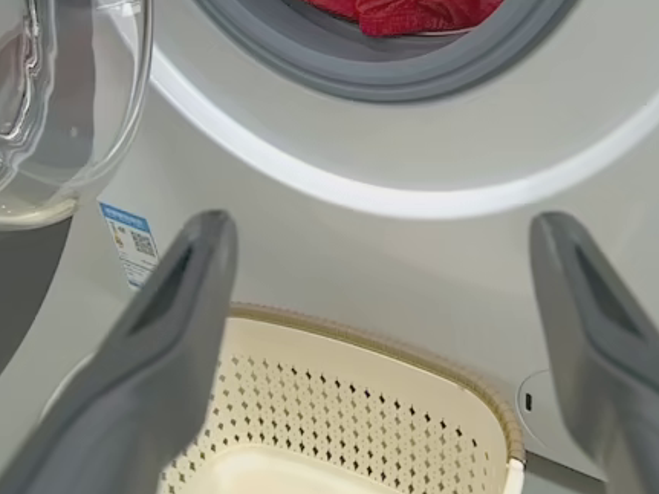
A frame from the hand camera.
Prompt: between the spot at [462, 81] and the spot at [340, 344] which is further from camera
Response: the spot at [340, 344]

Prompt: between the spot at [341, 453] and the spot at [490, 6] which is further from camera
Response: the spot at [341, 453]

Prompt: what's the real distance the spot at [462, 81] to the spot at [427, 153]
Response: approximately 0.063 meters

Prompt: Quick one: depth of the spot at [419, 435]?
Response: approximately 0.524 meters

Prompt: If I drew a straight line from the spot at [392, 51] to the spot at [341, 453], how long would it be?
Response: approximately 0.299 meters

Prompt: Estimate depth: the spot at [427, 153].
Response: approximately 0.459 meters

